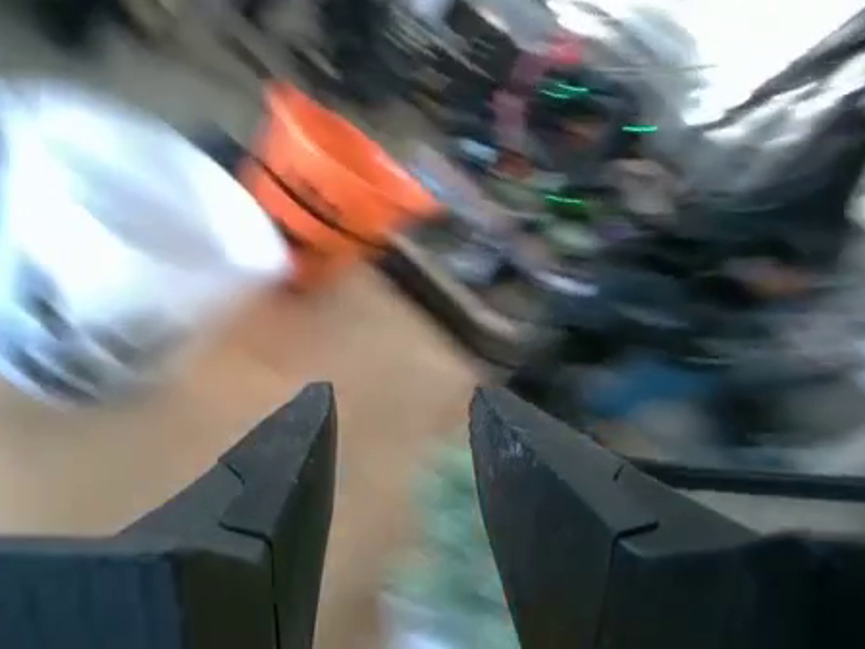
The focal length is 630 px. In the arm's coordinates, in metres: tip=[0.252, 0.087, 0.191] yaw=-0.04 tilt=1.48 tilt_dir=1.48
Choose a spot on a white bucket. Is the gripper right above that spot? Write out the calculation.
White bucket: pixel (158, 274)
Going straight down, the gripper lands: below the image
Offset right in the image ≈ -0.062 m
Offset up in the image ≈ 0.166 m
Image right, in the arm's axes = (cos(yaw), sin(yaw)) = (cos(-0.04), sin(-0.04)) = (0.999, -0.040)
Image up, in the arm's axes = (-sin(yaw), cos(yaw)) = (0.040, 0.999)
Move = offset right * image right + offset up * image up = -0.062 * (0.999, -0.040) + 0.166 * (0.040, 0.999) = (-0.055, 0.168) m
Target = tip + move = (0.252, 0.087) + (-0.055, 0.168) = (0.197, 0.255) m
Distance to move = sqrt((-0.055)^2 + 0.168^2) = 0.177 m
Lined up (within 0.02 m)? 0.177 >= 0.02, so no
